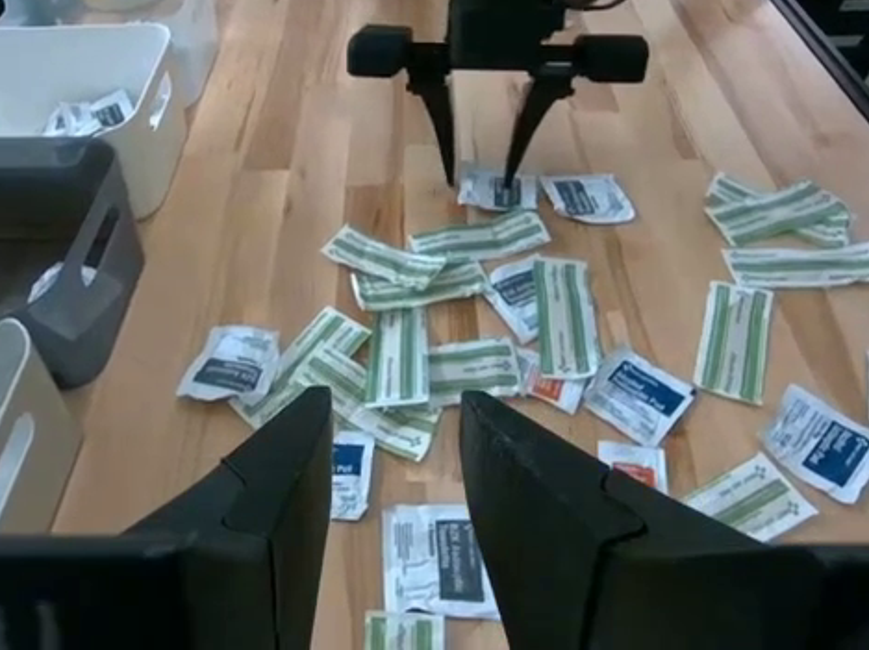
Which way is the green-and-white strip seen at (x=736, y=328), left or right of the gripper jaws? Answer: Right
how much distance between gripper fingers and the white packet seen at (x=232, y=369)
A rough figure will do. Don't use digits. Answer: Ten inches
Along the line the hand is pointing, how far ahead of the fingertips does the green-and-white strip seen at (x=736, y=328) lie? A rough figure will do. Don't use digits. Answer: Nine inches
